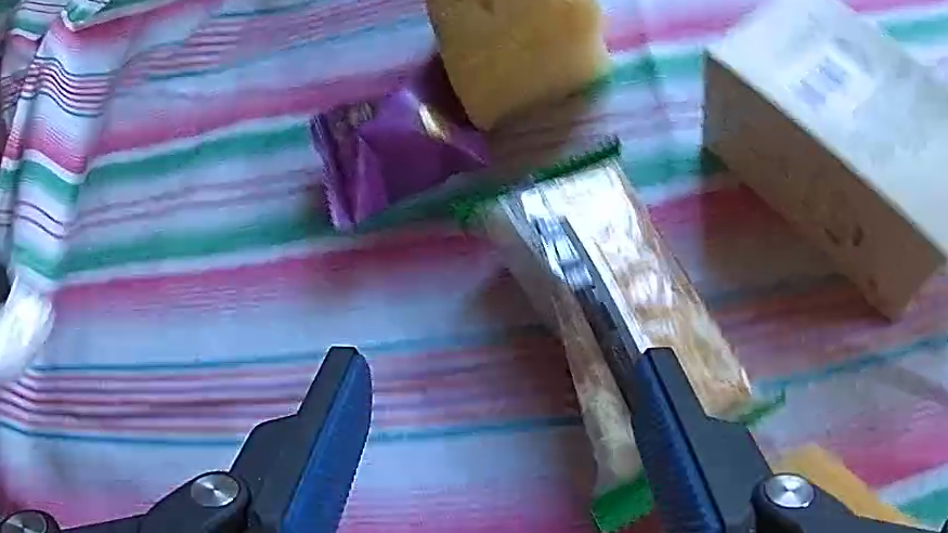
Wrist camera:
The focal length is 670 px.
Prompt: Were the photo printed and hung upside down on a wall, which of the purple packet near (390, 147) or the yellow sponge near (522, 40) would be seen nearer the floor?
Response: The yellow sponge.

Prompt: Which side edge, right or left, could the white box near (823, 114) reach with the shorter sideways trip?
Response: Right.

